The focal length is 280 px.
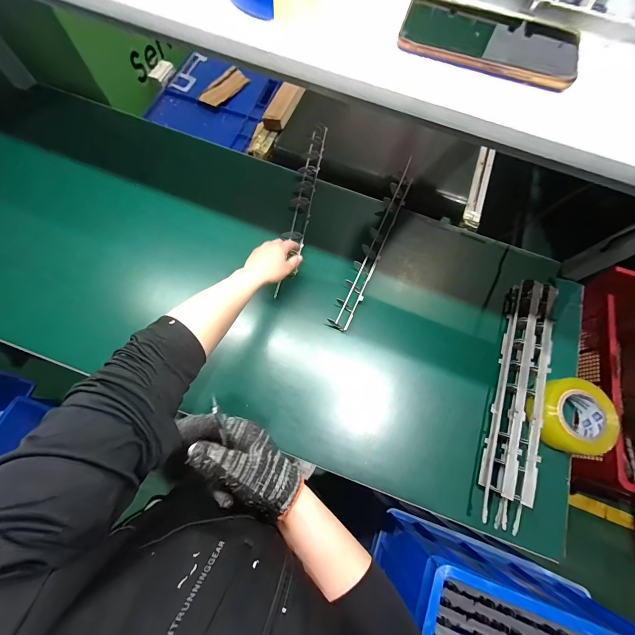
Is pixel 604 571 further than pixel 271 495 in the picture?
Yes

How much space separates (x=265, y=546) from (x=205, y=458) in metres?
0.089

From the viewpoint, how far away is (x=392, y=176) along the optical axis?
70.2cm

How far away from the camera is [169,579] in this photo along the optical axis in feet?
0.623

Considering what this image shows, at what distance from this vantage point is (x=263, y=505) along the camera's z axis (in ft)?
0.896

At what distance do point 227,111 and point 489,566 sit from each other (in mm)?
1314

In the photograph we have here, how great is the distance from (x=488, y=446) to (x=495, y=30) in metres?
0.605

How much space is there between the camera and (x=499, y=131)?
28.7 centimetres

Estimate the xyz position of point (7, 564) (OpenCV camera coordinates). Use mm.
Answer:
(-169, 134, 155)

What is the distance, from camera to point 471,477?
1.672ft

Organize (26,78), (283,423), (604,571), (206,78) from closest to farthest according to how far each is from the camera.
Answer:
(283,423), (26,78), (206,78), (604,571)

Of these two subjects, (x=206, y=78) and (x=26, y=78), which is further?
(x=206, y=78)

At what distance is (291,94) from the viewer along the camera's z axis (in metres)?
0.738

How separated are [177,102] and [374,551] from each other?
4.286ft

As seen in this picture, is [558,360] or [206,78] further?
[206,78]

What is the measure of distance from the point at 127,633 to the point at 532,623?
91.1cm

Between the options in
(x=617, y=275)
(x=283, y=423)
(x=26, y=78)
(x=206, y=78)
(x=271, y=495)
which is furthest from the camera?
(x=617, y=275)

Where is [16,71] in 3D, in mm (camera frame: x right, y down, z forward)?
(-703, -575, 663)

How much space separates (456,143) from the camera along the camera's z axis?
2.522 feet

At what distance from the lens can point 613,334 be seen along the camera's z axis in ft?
3.199

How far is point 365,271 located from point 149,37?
93.1 cm

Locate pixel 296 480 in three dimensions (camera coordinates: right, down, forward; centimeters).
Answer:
(-2.2, 16.9, 29.3)

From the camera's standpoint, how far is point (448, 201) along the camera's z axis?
0.700m
